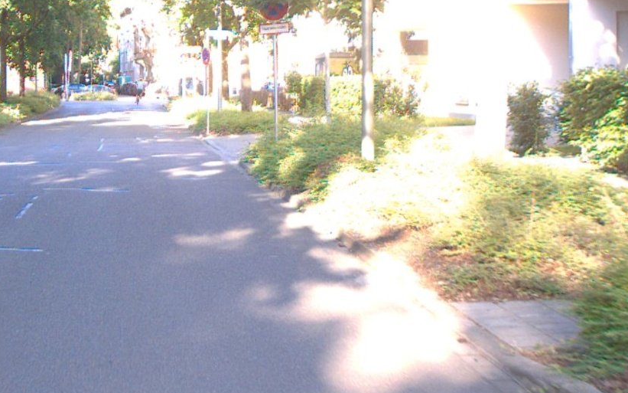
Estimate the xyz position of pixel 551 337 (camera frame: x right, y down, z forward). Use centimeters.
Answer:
(145, 82, 796)

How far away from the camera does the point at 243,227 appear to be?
13.8m

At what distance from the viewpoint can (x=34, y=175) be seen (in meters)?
20.9

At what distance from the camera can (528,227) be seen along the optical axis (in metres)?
9.94

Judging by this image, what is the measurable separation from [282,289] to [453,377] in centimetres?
290

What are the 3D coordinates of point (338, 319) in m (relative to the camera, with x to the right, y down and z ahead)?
(0.16, 0.80, 8.67)

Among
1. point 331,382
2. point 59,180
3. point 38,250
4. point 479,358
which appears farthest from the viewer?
point 59,180

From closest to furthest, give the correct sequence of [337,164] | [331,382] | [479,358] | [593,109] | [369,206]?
[331,382], [479,358], [369,206], [337,164], [593,109]

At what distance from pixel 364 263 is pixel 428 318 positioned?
99.5 inches

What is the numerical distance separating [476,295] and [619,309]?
2490 mm

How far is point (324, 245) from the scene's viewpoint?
12331 millimetres

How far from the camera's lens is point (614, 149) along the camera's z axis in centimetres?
2068

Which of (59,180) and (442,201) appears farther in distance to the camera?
(59,180)

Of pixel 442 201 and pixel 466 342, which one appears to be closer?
pixel 466 342

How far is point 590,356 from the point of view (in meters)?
7.07

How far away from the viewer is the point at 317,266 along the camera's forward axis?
1090 cm

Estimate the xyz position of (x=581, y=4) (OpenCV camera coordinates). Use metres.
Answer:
(6.91, -4.74, 32.79)

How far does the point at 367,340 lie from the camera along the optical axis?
7.85 metres

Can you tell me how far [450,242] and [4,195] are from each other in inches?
331

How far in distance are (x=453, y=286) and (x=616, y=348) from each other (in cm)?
282

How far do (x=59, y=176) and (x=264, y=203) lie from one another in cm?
556

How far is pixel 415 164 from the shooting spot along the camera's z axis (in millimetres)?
14107

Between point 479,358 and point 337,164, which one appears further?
point 337,164
